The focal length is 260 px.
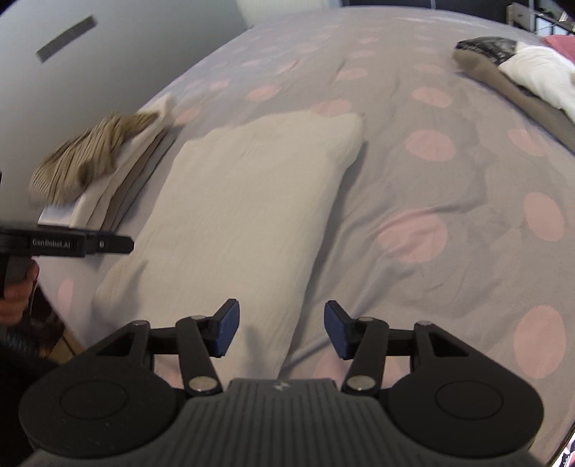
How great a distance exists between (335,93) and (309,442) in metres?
0.502

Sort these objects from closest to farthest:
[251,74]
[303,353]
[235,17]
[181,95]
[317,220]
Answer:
[303,353]
[317,220]
[251,74]
[181,95]
[235,17]

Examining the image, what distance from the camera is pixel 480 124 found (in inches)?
11.93

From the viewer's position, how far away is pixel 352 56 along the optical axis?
52.6cm

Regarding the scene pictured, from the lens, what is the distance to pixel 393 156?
1.004 feet

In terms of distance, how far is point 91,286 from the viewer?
34.3 cm

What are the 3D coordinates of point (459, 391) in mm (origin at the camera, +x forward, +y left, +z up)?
(46, -42, -36)

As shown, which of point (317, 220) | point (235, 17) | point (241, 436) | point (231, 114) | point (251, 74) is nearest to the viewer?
point (241, 436)

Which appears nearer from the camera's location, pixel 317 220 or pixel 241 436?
pixel 241 436

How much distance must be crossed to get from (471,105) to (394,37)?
0.458 m

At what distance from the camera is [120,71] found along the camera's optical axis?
4.070 ft

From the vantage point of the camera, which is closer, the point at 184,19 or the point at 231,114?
the point at 231,114

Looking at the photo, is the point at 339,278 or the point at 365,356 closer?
the point at 365,356

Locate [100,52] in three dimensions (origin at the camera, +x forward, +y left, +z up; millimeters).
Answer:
(1051, 1119, 1164)

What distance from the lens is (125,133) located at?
14.82 inches

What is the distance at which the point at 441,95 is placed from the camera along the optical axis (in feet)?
1.196

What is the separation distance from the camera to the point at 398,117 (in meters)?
0.350

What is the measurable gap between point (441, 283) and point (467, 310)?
36 mm

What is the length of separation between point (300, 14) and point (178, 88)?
2.988 feet

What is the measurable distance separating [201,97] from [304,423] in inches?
27.82

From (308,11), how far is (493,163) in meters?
1.483

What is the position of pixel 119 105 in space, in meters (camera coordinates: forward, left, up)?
(1.336, 1.050, 0.875)

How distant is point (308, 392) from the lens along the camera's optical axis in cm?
5.4
